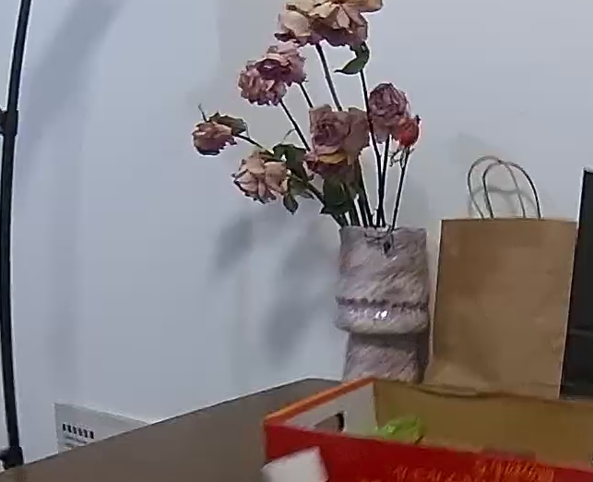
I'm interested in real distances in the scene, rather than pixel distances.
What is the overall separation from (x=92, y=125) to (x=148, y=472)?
104.8cm

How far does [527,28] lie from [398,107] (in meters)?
0.267

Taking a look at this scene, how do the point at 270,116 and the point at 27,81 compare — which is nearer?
the point at 270,116

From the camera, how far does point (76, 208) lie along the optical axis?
5.022 feet

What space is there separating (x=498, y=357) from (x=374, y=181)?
317 millimetres

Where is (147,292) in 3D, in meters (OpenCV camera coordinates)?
(-0.306, 0.094, 1.386)

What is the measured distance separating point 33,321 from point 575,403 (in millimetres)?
1371

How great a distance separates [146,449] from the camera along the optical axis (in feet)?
2.337

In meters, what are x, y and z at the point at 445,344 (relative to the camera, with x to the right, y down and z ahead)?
(0.210, 0.145, 0.944)

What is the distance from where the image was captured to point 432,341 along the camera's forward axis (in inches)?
38.08

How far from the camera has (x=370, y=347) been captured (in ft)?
3.122

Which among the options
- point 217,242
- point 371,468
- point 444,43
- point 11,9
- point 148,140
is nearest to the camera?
point 371,468

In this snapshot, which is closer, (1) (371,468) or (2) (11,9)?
(1) (371,468)

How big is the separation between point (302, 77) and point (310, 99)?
250 millimetres

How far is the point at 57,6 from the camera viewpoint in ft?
5.324

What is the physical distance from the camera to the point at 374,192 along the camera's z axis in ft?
3.330

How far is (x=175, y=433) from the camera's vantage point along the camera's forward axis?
77.6 cm

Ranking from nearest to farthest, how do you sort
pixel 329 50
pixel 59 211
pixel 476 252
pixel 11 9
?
pixel 476 252, pixel 329 50, pixel 59 211, pixel 11 9

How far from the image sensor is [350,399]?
0.697m

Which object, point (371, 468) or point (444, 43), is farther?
point (444, 43)

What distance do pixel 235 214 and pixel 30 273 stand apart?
0.690 metres

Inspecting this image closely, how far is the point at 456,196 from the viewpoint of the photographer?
1.001 metres

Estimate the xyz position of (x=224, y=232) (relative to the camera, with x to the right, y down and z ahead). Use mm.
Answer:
(-132, -19, 1265)
